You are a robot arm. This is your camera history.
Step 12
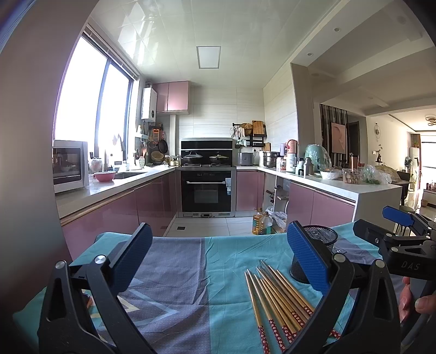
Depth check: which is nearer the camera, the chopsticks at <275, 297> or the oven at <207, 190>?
The chopsticks, I think.
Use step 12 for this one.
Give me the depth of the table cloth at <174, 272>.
The camera is 0.30 metres from the table cloth at <174, 272>.
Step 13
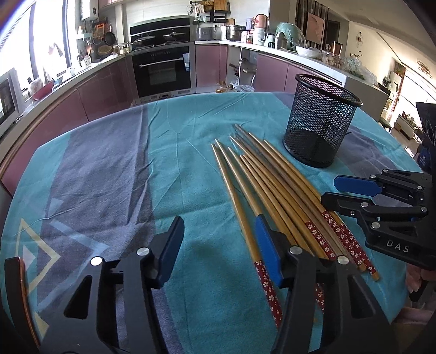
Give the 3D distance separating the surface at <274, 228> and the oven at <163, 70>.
About 2.33 metres, straight-line.
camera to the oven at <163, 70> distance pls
Estimated at 1.81 metres.
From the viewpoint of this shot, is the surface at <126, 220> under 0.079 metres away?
No.
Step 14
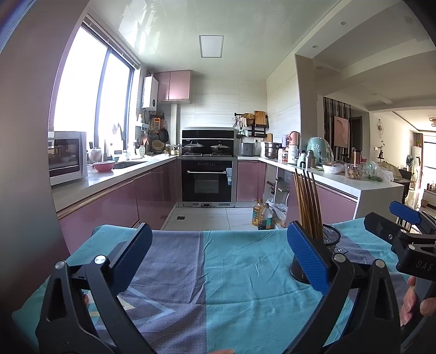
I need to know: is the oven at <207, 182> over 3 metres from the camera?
No.
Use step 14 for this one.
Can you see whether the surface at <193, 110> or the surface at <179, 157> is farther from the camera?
the surface at <193, 110>
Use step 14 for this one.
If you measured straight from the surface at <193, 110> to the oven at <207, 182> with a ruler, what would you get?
Looks like 1.34 metres.
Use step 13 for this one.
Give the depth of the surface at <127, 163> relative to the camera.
0.18 metres from the camera.
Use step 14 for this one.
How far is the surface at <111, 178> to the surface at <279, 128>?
~2.36 metres
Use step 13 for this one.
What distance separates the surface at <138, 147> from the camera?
Depth: 0.20 metres.
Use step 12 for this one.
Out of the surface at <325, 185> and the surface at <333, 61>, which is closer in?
I'd say the surface at <325, 185>.
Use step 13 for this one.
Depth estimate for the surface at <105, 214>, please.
Estimated at 0.14 metres.
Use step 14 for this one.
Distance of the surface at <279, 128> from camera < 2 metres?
No.
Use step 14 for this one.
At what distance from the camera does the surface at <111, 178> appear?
About 0.76 metres from the camera.
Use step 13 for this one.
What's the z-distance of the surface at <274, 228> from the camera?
Roughly 0.13 metres.
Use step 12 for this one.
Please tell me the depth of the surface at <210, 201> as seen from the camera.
Its depth is about 2.53 metres.
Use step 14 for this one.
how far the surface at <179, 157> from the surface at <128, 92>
Around 1.29 metres, point to point.
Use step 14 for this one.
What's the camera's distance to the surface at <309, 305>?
It's about 0.18 metres away.
